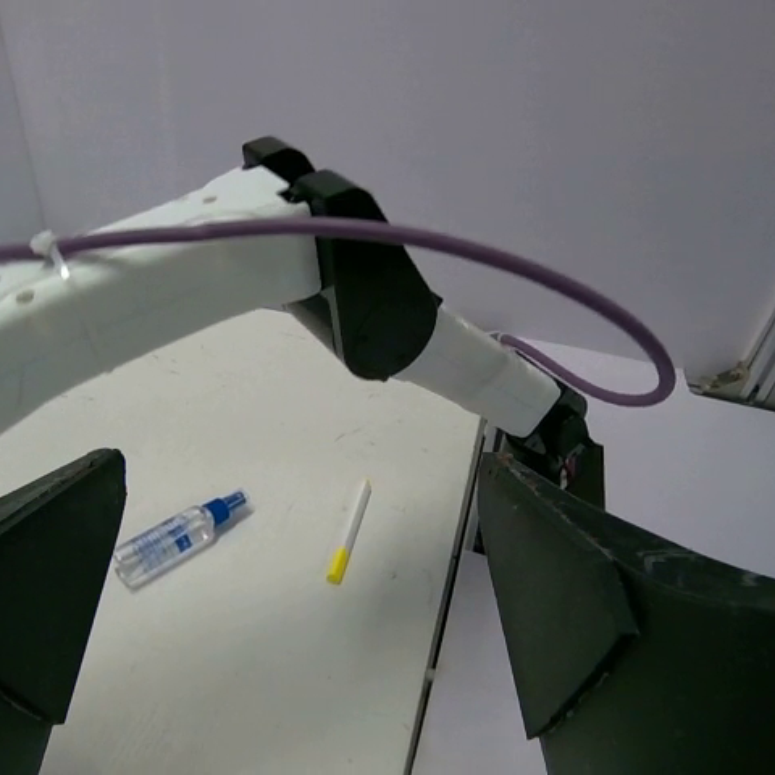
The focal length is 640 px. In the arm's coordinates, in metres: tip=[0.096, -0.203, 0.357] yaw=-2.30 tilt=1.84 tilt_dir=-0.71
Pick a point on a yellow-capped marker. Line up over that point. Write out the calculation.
Yellow-capped marker: pixel (338, 565)
Where the gripper would land: below the image
Offset right in the image ~ 0.034 m
Offset up in the image ~ 0.252 m
Image right, in the arm's axes = (cos(yaw), sin(yaw)) = (cos(-2.30), sin(-2.30)) = (-0.666, -0.746)
Image up, in the arm's axes = (-sin(yaw), cos(yaw)) = (0.746, -0.666)
Move = offset right * image right + offset up * image up = 0.034 * (-0.666, -0.746) + 0.252 * (0.746, -0.666) = (0.165, -0.193) m
Goal = tip + move = (0.096, -0.203) + (0.165, -0.193) = (0.261, -0.396) m
Length of the move = sqrt(0.165**2 + (-0.193)**2) = 0.254 m
Lined up to begin with (within 0.02 m)? 0.254 >= 0.02, so no
